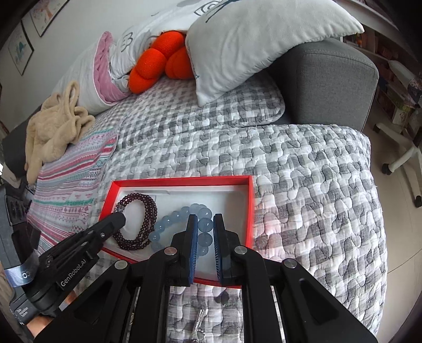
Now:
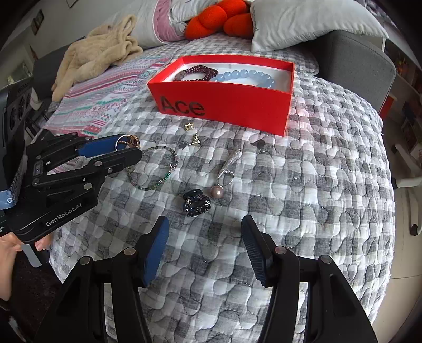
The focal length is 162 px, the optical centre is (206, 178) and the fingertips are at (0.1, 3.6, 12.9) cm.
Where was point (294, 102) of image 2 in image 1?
[260, 212]
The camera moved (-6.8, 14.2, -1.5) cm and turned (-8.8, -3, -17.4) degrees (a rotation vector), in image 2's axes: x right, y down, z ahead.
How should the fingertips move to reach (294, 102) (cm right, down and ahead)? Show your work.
Match in image 1: (260, 212)
Lens distortion: too large to triangulate
Depth ≈ 19.5 cm
Right of the camera ≈ 13.0 cm
Down from the camera ≈ -11.1 cm
From the fingertips = (right, down, depth) - fingertips = (13.0, -11.1, 19.5) - (0.1, 3.6, 12.9) = (12.9, -14.7, 6.6) cm
Is that point where the fingertips would close? no
